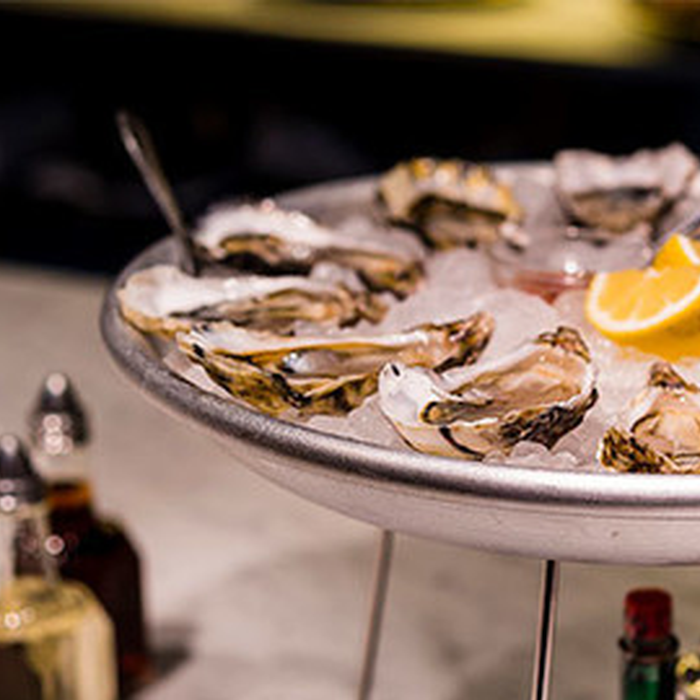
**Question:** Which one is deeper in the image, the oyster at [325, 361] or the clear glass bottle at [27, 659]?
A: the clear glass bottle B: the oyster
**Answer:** A: the clear glass bottle

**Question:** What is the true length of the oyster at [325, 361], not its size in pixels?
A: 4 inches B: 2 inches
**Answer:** A: 4 inches

